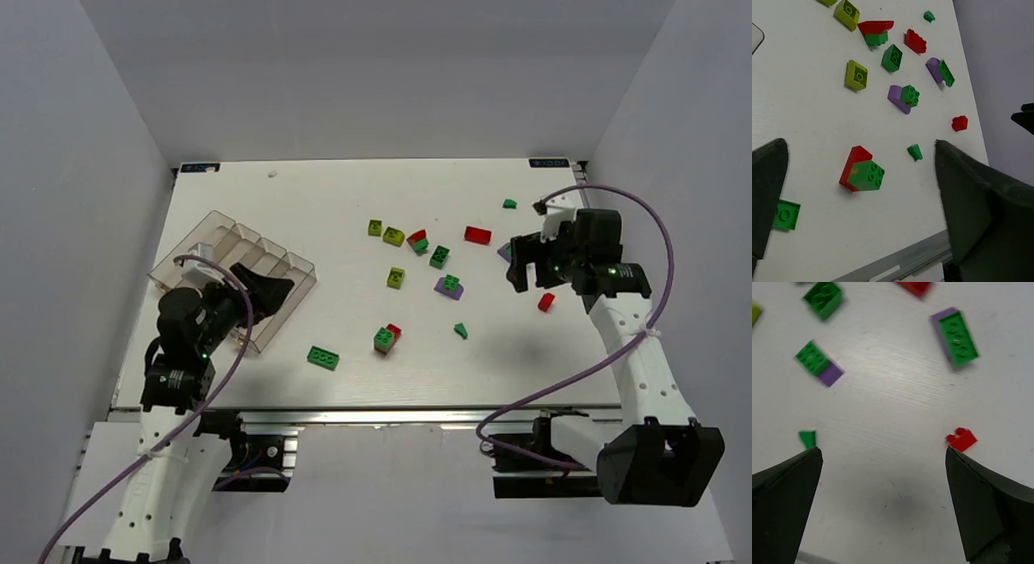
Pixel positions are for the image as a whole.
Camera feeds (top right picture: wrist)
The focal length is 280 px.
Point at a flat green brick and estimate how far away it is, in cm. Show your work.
Location: (788, 215)
Edges: (782, 230), (789, 202)
Size in the image = √((789 − 782)² + (230 − 202)²) = 29 px
Real size ≈ 3.4 cm
Depth = focal length × real size / size in the image = 280 × 3.4 / 29 = 32.8 cm
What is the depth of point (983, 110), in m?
0.89
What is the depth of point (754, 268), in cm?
11.0
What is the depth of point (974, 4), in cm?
93.3
